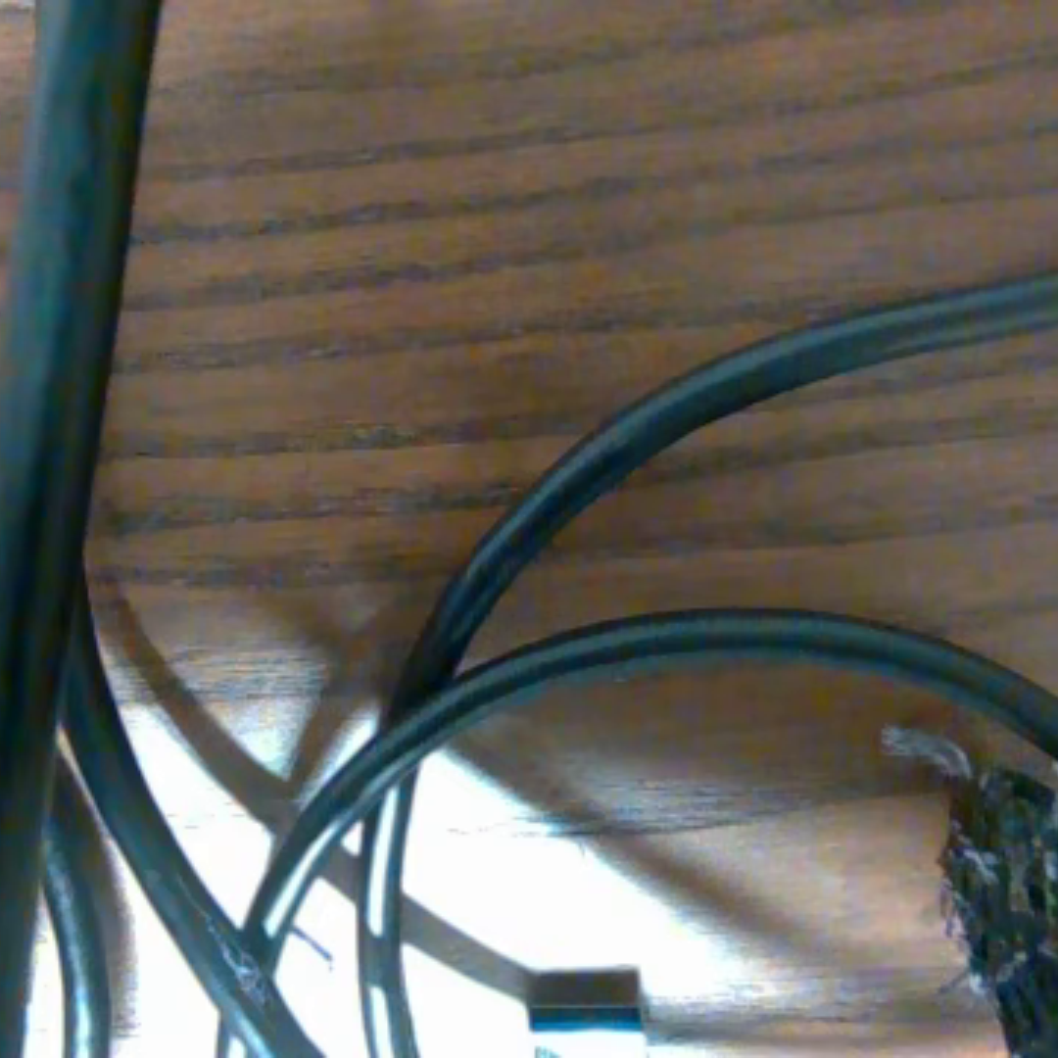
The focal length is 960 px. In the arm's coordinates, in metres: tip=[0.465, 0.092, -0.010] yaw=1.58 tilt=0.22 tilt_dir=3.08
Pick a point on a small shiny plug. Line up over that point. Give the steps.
Small shiny plug: pixel (592, 1012)
Spot straight below the gripper: (459, 861)
Offset right in the image ≈ 0.014 m
Offset up in the image ≈ -0.018 m
Image right, in the arm's axes = (cos(yaw), sin(yaw)) = (cos(1.58), sin(1.58)) = (-0.009, 1.000)
Image up, in the arm's axes = (-sin(yaw), cos(yaw)) = (-1.000, -0.009)
Move = offset right × image right + offset up × image up = 0.014 × (-0.009, 1.000) + (-0.018) × (-1.000, -0.009) = (0.018, 0.014) m
New position = tip + move = (0.465, 0.092) + (0.018, 0.014) = (0.483, 0.106) m
Length of the move = √(0.018² + 0.014²) = 0.023 m
Lined up to begin with (within 0.02 m)? 0.023 ≥ 0.02, so no
